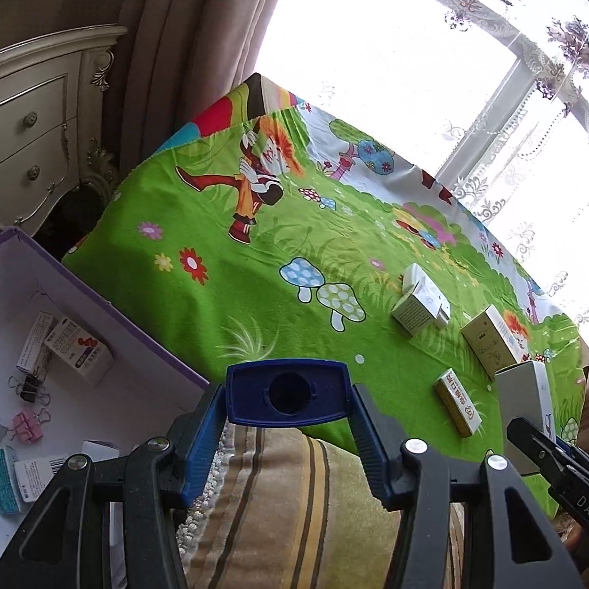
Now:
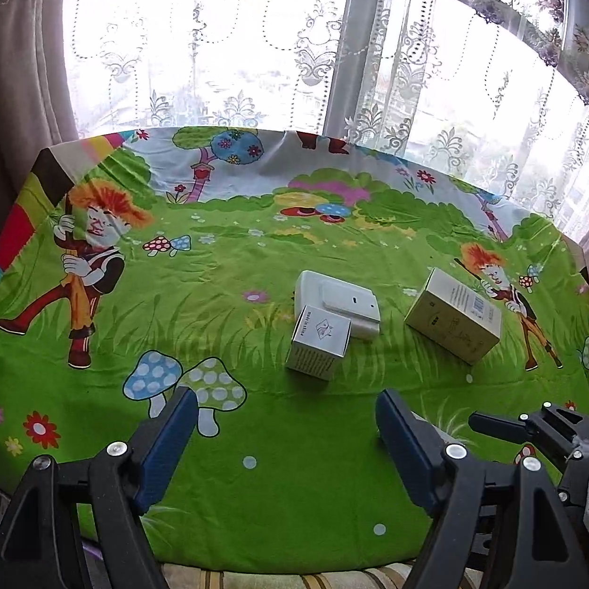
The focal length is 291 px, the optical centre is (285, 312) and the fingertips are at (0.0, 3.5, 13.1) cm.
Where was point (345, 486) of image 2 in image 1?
[410, 406]
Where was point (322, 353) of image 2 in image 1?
[425, 311]
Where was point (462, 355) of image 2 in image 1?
[488, 370]
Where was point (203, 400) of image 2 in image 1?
[336, 306]
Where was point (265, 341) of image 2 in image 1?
[380, 293]
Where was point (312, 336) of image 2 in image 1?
[422, 298]
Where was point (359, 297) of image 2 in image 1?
[442, 297]
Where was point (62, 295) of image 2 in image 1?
[234, 185]
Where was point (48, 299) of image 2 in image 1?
[223, 181]
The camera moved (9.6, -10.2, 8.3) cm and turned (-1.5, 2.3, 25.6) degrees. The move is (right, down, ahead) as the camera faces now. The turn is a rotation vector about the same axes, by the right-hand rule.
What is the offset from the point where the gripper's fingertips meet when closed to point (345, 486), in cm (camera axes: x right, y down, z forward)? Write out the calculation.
In image 1: (410, 406)
Lens distortion: too large to triangulate
Depth ≈ 18.4 cm
Right of the camera ≈ 4.5 cm
Down from the camera ≈ 12.9 cm
Offset = (right, down, depth) - fingertips = (4.5, 12.9, 18.4) - (0.0, 3.5, 13.1) = (4.5, 9.4, 5.3) cm
Between the fingers? no
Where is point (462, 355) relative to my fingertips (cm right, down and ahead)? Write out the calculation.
In image 1: (488, 370)
Lens distortion: too large to triangulate
Depth ≈ 26.3 cm
Right of the camera ≈ 18.7 cm
Down from the camera ≈ 4.5 cm
Offset = (right, down, depth) - fingertips = (18.7, 4.5, 26.3) - (0.0, 3.5, 13.1) = (18.7, 1.0, 13.2) cm
Between the fingers? no
